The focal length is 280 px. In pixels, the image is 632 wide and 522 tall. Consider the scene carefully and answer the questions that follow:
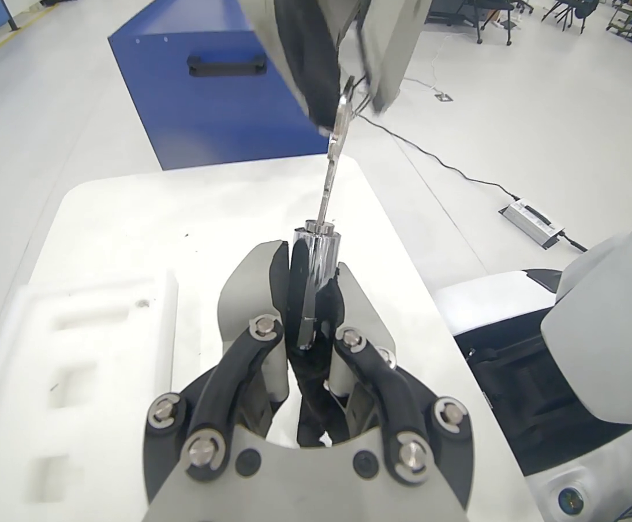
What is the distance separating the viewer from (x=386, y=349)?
8.5 centimetres

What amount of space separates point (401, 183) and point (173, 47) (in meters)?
1.320

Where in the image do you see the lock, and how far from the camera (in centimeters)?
[323, 257], 10.7 centimeters

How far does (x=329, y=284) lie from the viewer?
106 mm

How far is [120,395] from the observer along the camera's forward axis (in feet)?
0.906

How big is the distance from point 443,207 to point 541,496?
1259mm

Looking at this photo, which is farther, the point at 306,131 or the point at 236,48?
the point at 306,131

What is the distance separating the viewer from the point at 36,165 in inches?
58.42

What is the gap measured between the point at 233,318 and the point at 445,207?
5.166 feet

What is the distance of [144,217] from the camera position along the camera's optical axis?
48.3cm

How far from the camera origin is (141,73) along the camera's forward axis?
0.491 m

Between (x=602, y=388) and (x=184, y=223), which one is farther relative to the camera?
(x=184, y=223)

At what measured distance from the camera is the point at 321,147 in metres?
0.658

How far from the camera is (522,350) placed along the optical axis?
2.209 feet

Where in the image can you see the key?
[332,172]

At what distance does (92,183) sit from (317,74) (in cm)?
65.0

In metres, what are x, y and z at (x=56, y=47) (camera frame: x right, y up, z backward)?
(-2.801, 2.321, -2.678)

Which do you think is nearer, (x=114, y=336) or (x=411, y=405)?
(x=411, y=405)

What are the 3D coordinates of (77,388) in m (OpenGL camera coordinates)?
(-0.265, -0.141, -0.281)
